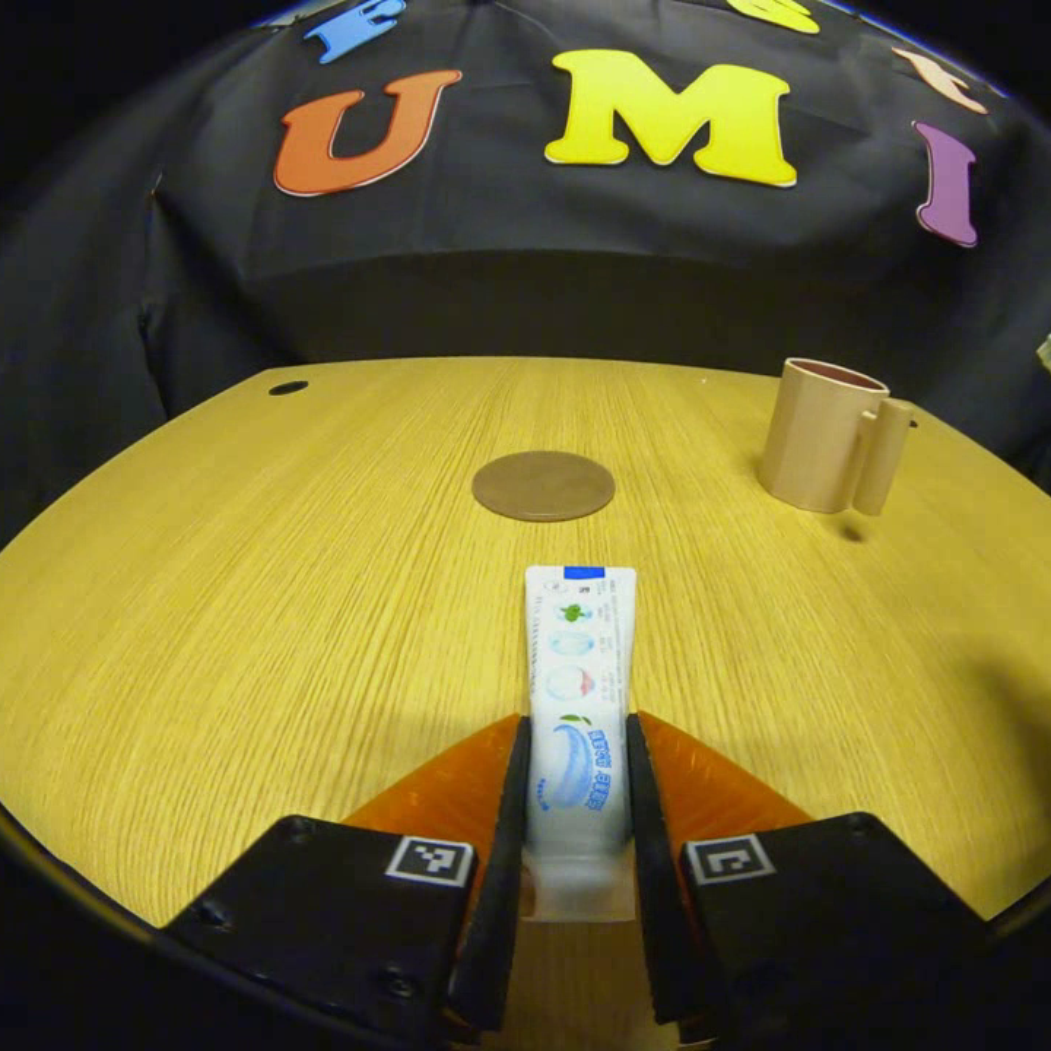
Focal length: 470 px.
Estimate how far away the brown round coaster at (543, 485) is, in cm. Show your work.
Actual span ~ 9.1 cm
Edge pixels: (472, 486), (615, 486)
Span in the image = 615 - 472 = 143 px
Distance from the camera = focal length * actual span / span in the image = 470 * 9.1 / 143 = 29.9 cm
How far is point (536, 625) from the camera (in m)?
0.161
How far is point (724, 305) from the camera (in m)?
0.545
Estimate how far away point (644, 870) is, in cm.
6.7
